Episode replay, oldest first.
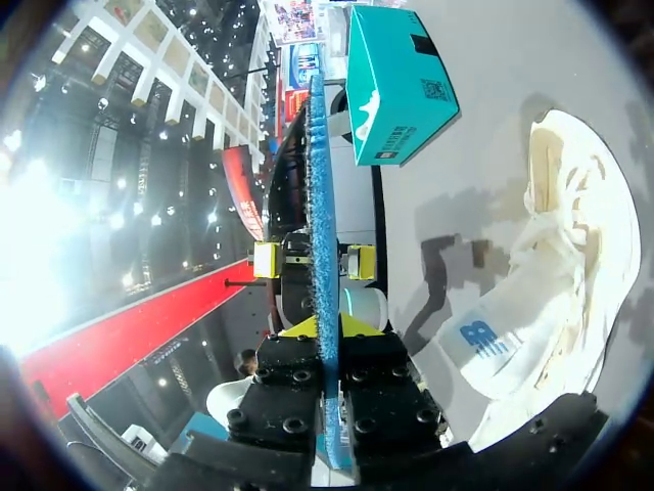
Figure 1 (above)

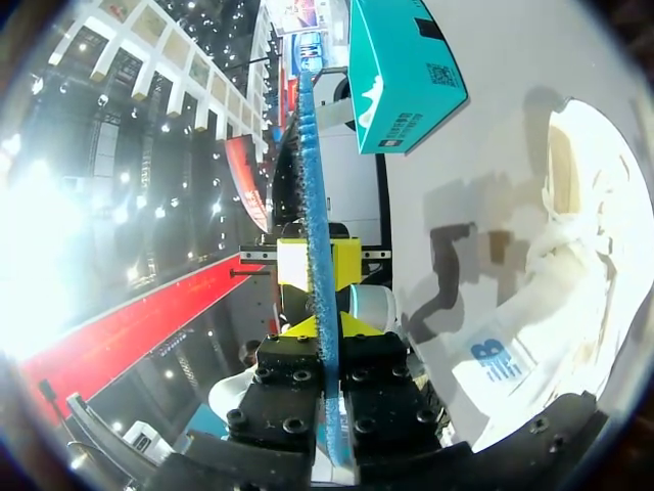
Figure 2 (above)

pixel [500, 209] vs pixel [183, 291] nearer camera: Pixel [500, 209]
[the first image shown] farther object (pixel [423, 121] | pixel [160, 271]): Pixel [160, 271]
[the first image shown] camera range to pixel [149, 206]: 344 cm
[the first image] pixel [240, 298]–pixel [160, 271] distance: 273 cm
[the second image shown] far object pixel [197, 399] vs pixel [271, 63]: Pixel [271, 63]
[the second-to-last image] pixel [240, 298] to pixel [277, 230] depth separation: 339 cm
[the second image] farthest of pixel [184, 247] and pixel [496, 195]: Pixel [184, 247]
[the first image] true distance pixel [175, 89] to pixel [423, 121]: 624 cm
